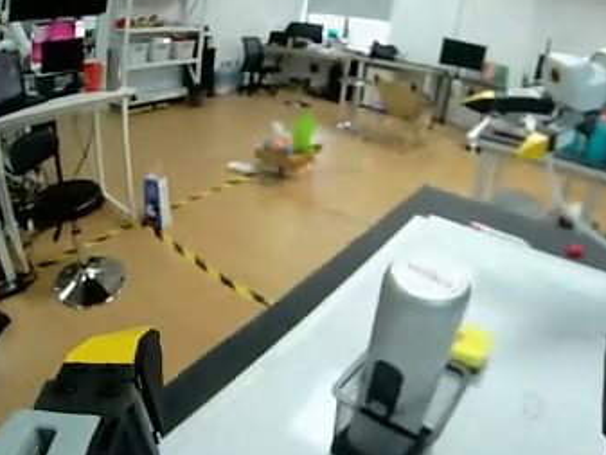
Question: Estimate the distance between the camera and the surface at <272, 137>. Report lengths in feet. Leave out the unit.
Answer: 8.8

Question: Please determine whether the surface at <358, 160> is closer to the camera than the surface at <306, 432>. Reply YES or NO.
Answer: NO.

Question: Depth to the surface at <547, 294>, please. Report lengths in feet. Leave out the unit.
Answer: 1.6

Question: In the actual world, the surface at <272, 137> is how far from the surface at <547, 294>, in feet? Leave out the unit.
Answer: 7.9

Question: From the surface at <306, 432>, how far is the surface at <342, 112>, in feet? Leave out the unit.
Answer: 15.9

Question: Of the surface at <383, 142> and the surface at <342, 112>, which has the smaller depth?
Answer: surface at <383, 142>

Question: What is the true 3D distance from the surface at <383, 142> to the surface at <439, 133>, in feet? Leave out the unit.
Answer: 3.5

